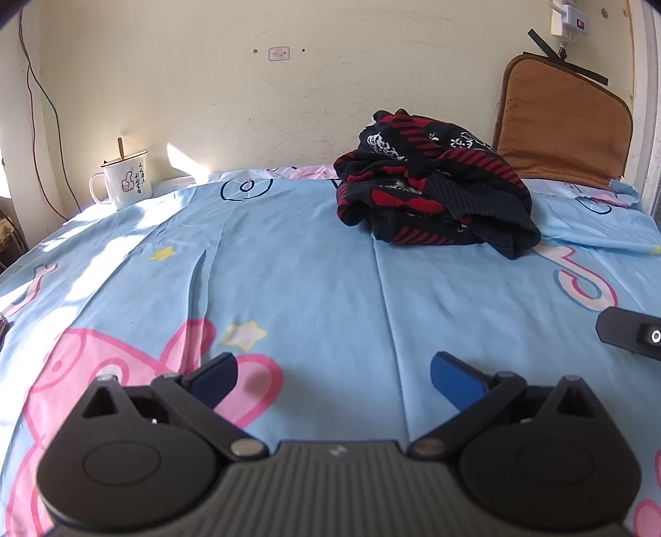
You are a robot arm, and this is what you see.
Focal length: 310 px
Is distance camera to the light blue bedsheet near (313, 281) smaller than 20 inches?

Yep.

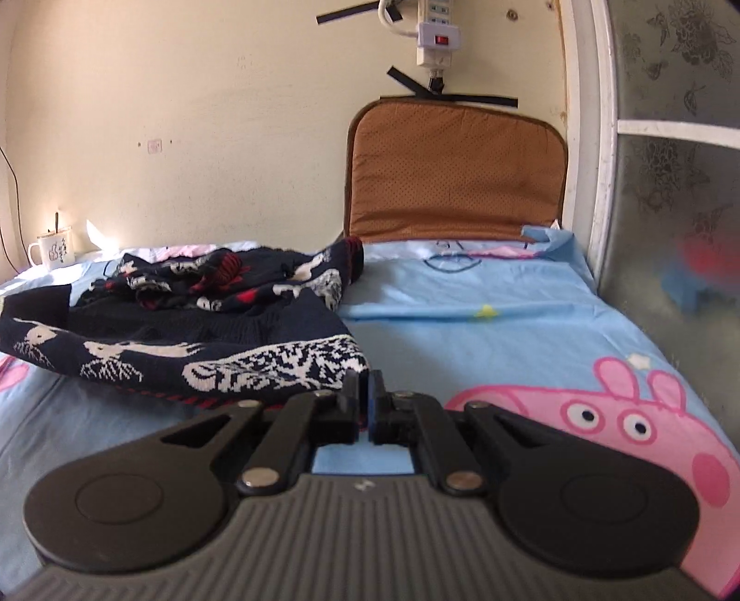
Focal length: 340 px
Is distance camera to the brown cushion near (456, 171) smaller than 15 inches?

Nope.

